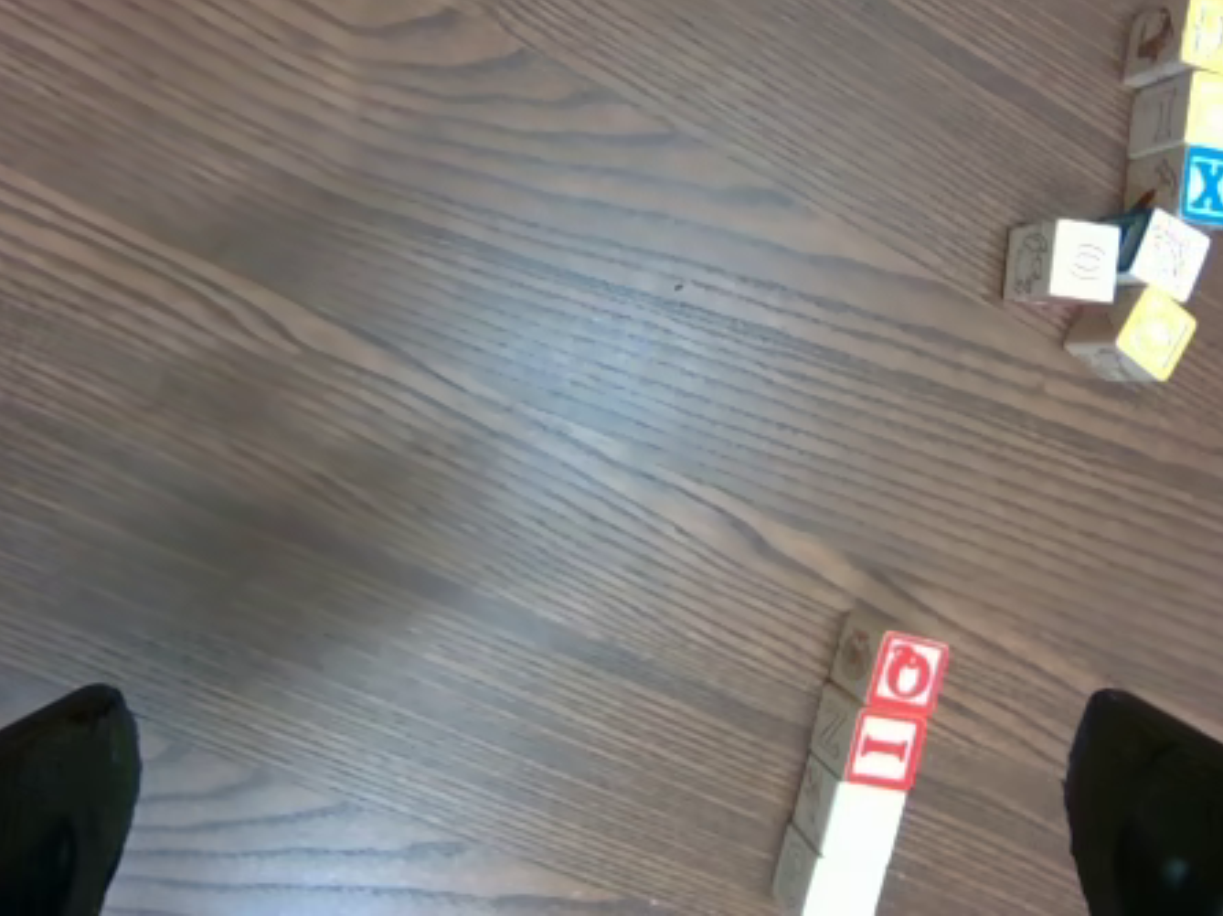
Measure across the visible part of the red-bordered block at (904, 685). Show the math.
Actual span ≈ 3.0 cm
Opposite edges: (896, 714), (919, 641)
Apparent span = √((919 - 896)² + (714 - 641)²) = 77 px
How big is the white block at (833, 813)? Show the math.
Actual span ≈ 3.8 cm
Opposite edges: (799, 800), (894, 836)
Apparent span = √((894 - 799)² + (836 - 800)²) = 102 px
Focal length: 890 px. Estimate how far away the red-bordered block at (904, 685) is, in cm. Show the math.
Depth = focal length × actual span / apparent span = 890 × 3.0 / 77 = 34.7 cm
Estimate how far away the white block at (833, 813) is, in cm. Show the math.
Depth = focal length × actual span / apparent span = 890 × 3.8 / 102 = 33.2 cm
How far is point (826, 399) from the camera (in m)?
0.364
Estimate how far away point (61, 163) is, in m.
0.298
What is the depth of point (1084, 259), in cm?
35.2
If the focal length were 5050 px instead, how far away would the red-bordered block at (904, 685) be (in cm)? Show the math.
Depth = focal length × actual span / apparent span = 5050 × 3.0 / 77 = 196.8 cm
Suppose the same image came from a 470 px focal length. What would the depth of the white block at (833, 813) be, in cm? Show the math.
Depth = focal length × actual span / apparent span = 470 × 3.8 / 102 = 17.5 cm
